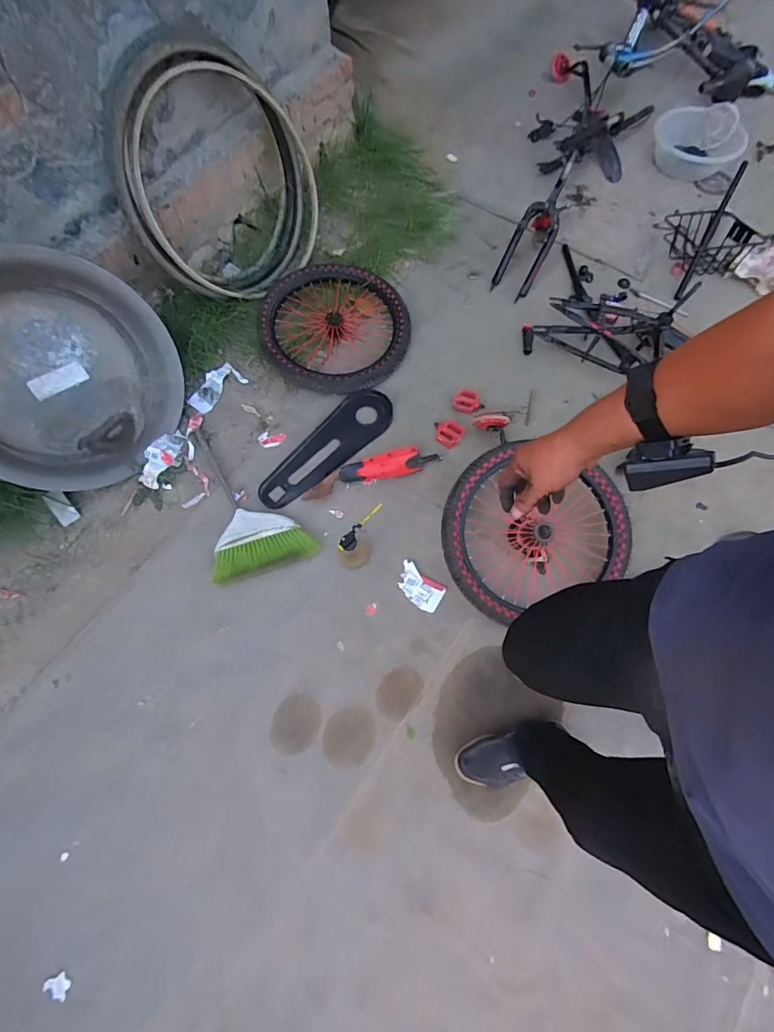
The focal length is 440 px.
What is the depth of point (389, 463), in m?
1.297
